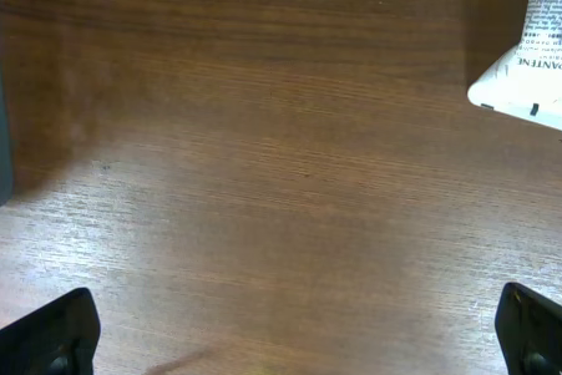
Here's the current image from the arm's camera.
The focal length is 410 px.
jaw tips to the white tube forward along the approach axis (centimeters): 13.1
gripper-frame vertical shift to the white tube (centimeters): up by 1.9
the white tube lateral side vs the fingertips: right
